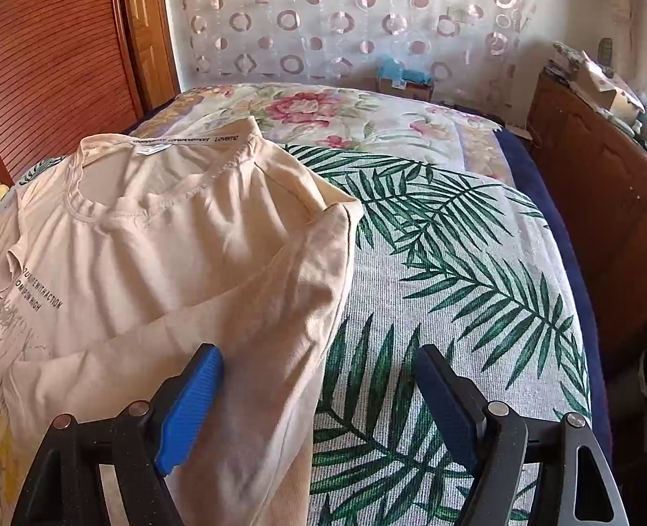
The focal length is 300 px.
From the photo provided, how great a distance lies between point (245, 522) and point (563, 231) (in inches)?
33.67

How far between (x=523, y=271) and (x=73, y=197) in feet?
1.20

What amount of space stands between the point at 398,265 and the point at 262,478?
0.389 feet

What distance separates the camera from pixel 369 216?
0.18 meters

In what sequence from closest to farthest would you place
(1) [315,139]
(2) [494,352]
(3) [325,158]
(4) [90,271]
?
1. (2) [494,352]
2. (4) [90,271]
3. (3) [325,158]
4. (1) [315,139]

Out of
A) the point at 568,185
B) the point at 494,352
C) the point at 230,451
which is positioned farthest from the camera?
the point at 568,185

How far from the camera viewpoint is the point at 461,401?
2.89 inches

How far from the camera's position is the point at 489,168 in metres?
0.74

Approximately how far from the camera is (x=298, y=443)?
0.09m

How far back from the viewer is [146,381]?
0.338ft

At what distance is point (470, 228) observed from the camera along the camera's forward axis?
0.566ft

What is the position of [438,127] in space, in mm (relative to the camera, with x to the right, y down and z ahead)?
(389, -458, 884)

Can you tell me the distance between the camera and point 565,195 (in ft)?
3.56

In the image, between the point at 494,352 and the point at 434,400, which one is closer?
the point at 434,400

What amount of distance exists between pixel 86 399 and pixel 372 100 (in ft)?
3.85

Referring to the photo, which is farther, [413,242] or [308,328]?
[413,242]

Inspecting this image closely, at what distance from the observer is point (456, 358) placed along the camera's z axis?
0.12 meters

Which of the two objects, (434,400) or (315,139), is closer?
(434,400)

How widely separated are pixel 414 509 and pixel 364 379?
0.198 ft

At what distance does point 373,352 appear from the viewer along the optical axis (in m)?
0.12

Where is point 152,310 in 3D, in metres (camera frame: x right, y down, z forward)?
(-0.085, 0.023, 0.129)

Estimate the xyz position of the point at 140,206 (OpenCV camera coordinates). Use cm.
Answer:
(-13.1, -4.1, 18.3)

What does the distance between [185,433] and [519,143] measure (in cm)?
125.7
